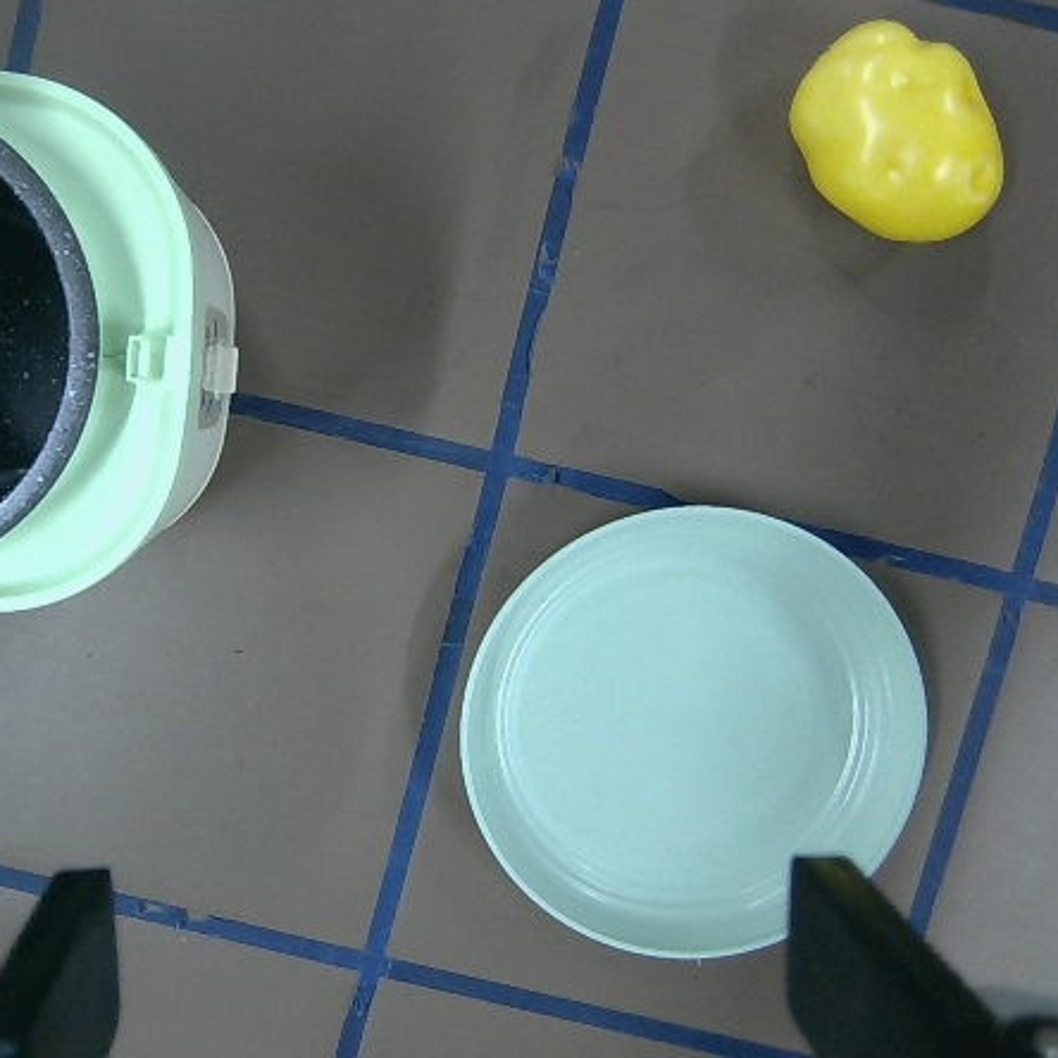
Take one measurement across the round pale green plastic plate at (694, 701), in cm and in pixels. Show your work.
Real size: about 20.1 cm
Edges: (505, 870), (876, 589)
Size in pixels = sqrt((876 - 505)^2 + (870 - 589)^2) = 465 px
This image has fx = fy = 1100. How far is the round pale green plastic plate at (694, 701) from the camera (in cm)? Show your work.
Distance = focal length * real size / size in pixels = 1100 * 20.1 / 465 = 47.5 cm
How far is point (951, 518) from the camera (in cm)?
49.0
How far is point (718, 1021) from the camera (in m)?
0.511
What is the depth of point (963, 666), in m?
0.495
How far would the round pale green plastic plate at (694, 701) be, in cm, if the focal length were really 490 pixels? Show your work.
Distance = focal length * real size / size in pixels = 490 * 20.1 / 465 = 21.2 cm
